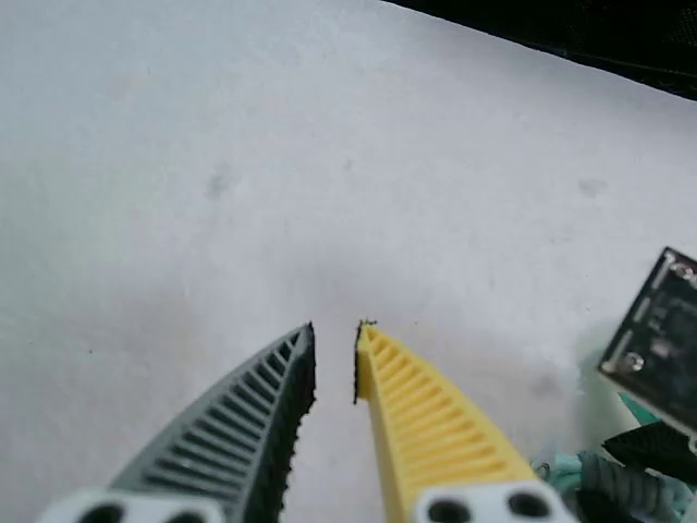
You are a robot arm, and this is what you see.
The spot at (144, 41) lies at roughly 30.9 cm from the camera.
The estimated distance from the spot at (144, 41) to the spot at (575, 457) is 33.0 cm.
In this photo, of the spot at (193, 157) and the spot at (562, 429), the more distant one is the spot at (193, 157).
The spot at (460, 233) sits 26.2 cm from the camera.
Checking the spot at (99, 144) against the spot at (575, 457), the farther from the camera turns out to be the spot at (99, 144).
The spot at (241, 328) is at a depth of 22.3 cm.
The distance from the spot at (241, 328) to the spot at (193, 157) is 10.4 cm.
